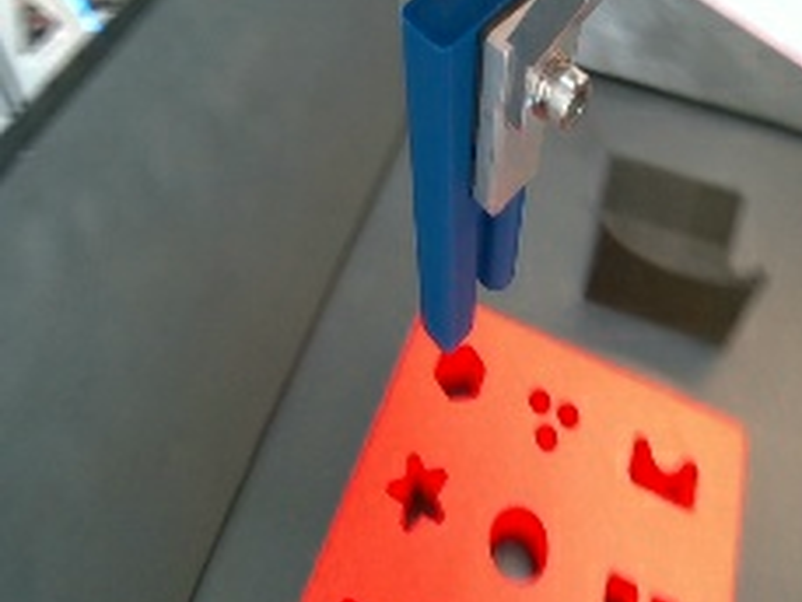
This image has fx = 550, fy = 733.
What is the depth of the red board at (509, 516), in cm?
33.8
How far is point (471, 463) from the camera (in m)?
0.355
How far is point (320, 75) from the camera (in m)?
0.499
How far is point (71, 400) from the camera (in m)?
0.331
